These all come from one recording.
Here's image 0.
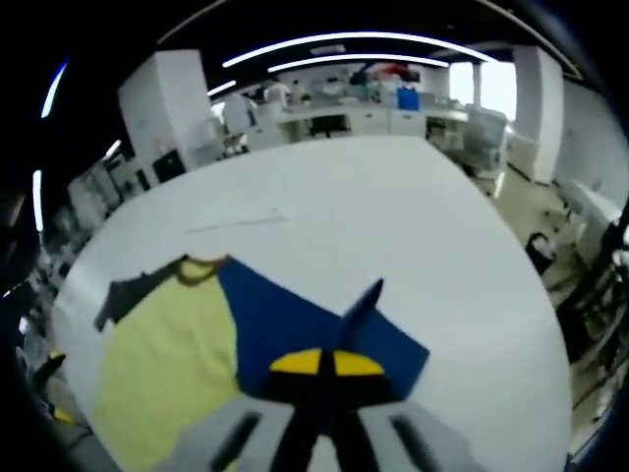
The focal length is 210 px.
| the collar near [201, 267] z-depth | 32.5 centimetres |
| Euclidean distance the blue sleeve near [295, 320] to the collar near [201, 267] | 21.1 centimetres |
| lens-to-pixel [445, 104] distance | 314.6 centimetres |
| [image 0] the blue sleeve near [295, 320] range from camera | 23.5 centimetres |
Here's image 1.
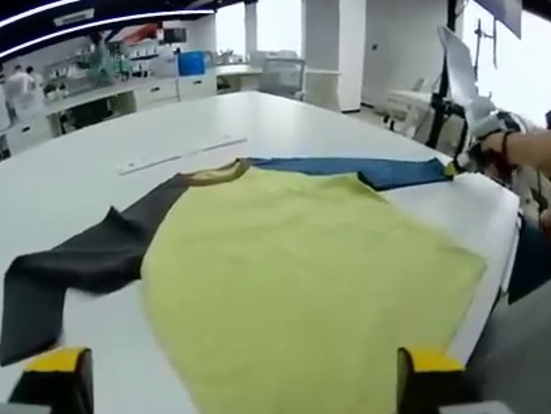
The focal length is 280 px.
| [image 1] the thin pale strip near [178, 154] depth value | 55.0 centimetres |
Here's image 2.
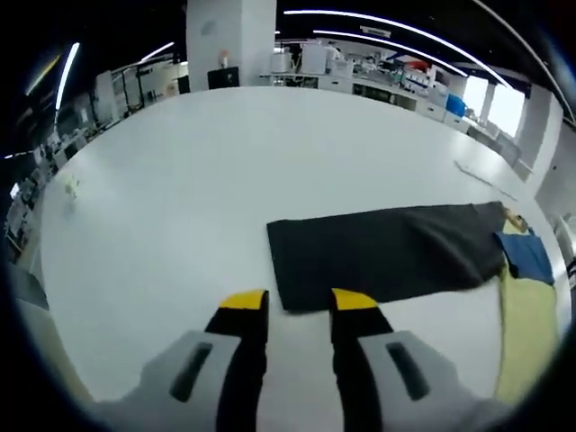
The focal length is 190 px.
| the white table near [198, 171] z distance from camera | 25.0 centimetres |
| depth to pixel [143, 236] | 16.1 centimetres |
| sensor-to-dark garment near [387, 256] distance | 16.0 centimetres |
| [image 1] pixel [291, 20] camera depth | 486.7 centimetres |
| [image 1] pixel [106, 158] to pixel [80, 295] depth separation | 32.3 centimetres |
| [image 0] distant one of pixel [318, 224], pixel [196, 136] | pixel [196, 136] |
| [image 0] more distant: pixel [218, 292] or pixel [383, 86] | pixel [383, 86] |
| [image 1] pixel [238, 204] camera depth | 38.2 centimetres |
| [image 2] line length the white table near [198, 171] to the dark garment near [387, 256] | 26.7 centimetres |
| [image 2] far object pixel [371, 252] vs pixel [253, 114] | pixel [253, 114] |
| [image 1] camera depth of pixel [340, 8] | 342.0 centimetres |
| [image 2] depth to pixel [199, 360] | 4.6 centimetres |
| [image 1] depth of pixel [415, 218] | 38.2 centimetres |
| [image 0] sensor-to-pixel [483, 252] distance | 26.0 centimetres |
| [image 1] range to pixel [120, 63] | 457.3 centimetres |
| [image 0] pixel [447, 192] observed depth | 39.4 centimetres |
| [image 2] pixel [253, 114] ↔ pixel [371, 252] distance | 45.4 centimetres |
